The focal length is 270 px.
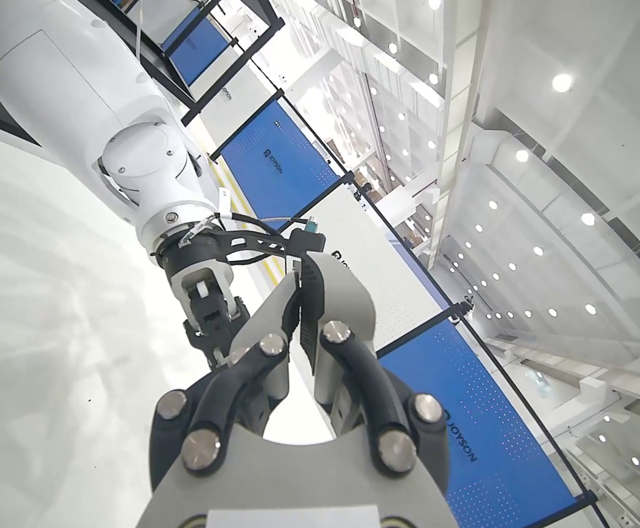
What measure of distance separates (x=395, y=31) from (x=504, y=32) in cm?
161.2

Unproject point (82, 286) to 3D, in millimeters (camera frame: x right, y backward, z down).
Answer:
(-287, -299, 30)

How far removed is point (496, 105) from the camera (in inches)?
148.04

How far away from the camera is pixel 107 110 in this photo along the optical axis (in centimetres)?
19.6

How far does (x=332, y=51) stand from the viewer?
4609 millimetres

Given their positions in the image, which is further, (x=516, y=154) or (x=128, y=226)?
(x=516, y=154)

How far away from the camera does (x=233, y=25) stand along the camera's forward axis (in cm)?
337.2

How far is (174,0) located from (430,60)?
3429 millimetres

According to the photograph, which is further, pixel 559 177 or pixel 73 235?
pixel 559 177

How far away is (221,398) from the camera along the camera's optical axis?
0.066 metres

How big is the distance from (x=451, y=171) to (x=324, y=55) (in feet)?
10.371

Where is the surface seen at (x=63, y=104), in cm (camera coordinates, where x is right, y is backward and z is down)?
(-19.9, -17.9, -12.3)

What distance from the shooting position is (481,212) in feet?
17.634

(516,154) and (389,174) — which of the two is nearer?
(516,154)

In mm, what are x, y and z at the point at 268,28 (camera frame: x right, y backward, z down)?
(-132, -627, -596)

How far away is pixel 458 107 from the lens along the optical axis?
3.726 m

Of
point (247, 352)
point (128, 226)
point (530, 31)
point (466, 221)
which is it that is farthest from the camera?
point (466, 221)

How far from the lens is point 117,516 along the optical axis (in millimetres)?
209

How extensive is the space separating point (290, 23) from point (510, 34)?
142.00 inches

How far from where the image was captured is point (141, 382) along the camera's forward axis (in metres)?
0.303

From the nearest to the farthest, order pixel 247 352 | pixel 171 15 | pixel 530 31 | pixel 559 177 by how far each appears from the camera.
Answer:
pixel 247 352
pixel 171 15
pixel 530 31
pixel 559 177

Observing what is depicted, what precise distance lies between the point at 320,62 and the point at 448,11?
2584 mm

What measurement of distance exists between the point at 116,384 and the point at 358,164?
6.502m
